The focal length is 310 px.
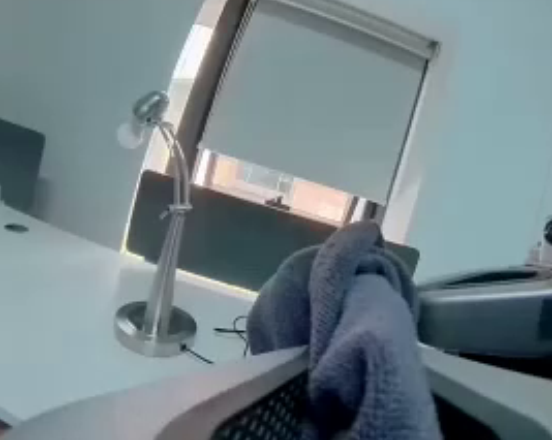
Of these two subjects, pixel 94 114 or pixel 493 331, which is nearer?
pixel 493 331

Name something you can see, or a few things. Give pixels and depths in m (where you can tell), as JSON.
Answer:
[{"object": "cloth", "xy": [364, 372]}, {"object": "lamp", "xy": [164, 281], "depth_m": 0.558}]

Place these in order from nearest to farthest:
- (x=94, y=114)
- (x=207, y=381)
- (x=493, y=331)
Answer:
(x=207, y=381) → (x=493, y=331) → (x=94, y=114)

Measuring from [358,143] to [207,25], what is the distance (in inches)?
29.03

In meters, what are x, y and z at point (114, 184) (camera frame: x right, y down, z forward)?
(-0.542, -0.109, 1.034)

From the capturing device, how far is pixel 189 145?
1118 millimetres

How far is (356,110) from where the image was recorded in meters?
1.044

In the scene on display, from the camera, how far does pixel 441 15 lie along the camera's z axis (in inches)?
32.31

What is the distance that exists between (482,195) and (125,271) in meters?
1.087

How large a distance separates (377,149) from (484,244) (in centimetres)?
51.1

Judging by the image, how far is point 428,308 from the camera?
0.124 meters

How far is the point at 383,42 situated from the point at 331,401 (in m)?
1.234

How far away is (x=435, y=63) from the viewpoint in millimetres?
975

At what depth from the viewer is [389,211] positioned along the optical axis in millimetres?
1052

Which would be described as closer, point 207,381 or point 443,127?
point 207,381

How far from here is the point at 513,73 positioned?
32.50 inches

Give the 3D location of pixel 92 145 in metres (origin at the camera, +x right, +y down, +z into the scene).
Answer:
(-0.635, -0.239, 1.026)

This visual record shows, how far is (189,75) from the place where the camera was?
1.092 meters
